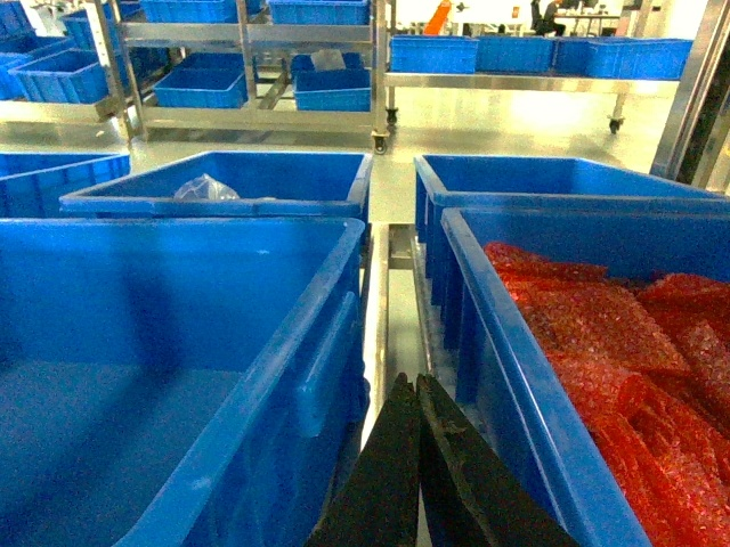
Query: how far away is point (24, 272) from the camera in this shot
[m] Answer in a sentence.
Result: In this image, the depth of point (24, 272) is roughly 0.451 m.
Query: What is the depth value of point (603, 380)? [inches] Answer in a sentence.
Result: From the lens, point (603, 380) is about 12.5 in away.
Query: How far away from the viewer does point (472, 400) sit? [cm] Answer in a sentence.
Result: From the lens, point (472, 400) is about 43.5 cm away.
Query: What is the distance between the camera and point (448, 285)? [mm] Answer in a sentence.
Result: Point (448, 285) sits 505 mm from the camera.
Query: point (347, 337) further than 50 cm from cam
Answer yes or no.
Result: no
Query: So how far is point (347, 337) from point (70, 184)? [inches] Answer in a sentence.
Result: Measured in 3D, the distance from point (347, 337) to point (70, 184) is 30.3 in.
